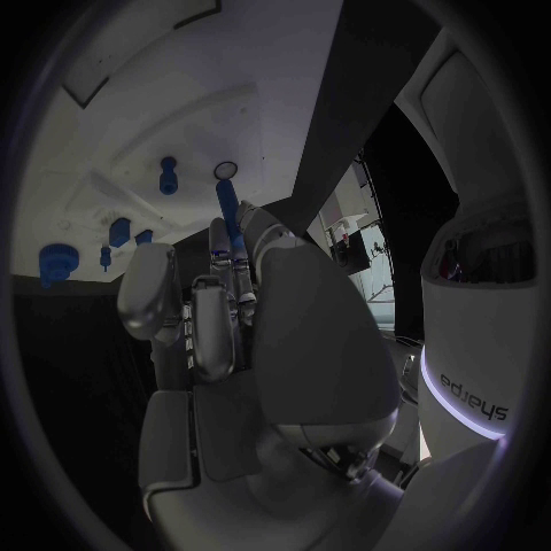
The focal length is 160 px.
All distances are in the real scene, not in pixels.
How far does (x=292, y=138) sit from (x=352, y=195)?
166.5 centimetres

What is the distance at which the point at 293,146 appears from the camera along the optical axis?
13.0 cm

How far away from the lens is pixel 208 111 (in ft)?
0.23

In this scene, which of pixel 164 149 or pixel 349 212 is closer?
pixel 164 149

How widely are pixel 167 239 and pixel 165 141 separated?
14.3 centimetres

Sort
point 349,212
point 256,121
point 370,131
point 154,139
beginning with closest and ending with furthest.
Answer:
point 154,139 → point 256,121 → point 370,131 → point 349,212

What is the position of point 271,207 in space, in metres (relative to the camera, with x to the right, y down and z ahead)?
(0.001, -0.088, 0.244)

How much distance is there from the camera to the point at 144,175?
8.5 centimetres

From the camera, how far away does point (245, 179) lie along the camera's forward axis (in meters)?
0.15

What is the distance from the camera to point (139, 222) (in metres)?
0.13

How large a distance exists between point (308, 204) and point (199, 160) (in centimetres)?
23.6

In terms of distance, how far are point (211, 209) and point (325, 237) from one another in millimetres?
1571

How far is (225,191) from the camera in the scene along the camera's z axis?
138mm

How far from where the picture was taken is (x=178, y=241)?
0.695 feet

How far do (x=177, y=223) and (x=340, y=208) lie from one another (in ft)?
4.98

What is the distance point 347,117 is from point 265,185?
0.11 meters

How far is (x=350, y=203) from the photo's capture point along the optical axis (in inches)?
55.47

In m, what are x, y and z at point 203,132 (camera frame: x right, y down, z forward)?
(-0.045, -0.076, 0.081)

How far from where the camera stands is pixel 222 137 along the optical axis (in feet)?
0.30

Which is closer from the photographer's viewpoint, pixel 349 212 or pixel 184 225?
pixel 184 225

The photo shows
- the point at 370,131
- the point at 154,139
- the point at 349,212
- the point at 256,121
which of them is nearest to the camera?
the point at 154,139

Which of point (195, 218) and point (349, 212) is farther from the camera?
point (349, 212)

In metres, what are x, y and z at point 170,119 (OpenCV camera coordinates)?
(-0.059, -0.072, 0.062)
